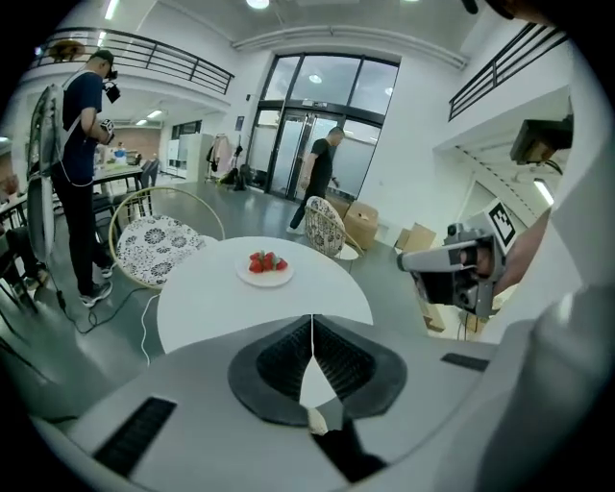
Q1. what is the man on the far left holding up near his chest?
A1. he's holding what looks like a camera rig.

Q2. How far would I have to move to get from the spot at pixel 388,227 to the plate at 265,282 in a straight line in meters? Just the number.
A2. 3.36

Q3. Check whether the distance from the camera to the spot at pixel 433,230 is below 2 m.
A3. no

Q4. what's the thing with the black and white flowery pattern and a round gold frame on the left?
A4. a chair

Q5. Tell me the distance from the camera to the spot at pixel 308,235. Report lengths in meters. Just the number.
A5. 1.05

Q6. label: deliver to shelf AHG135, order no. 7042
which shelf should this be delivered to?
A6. shelf AHG135

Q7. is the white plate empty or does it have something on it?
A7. the plate has some red fruit on it.

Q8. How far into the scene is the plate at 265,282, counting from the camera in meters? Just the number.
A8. 0.33

